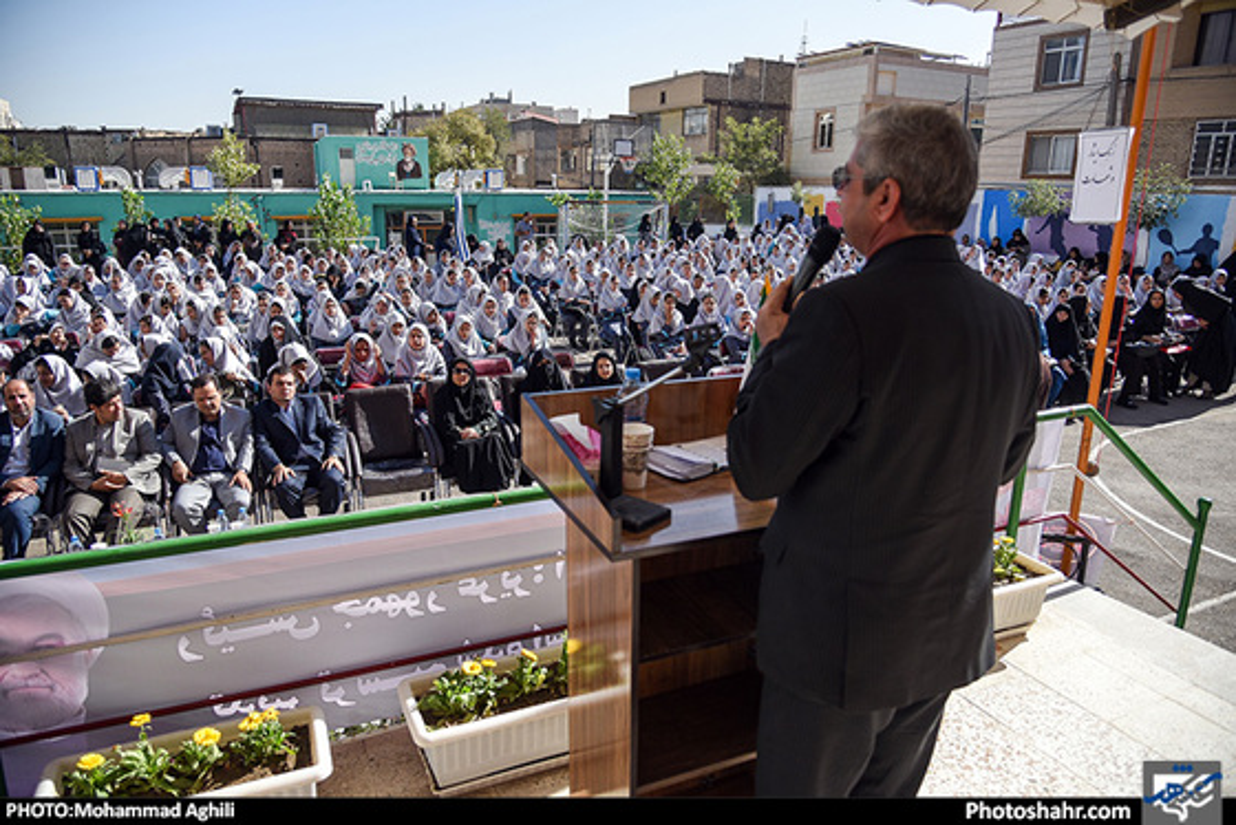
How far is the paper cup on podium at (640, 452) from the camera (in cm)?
189.0
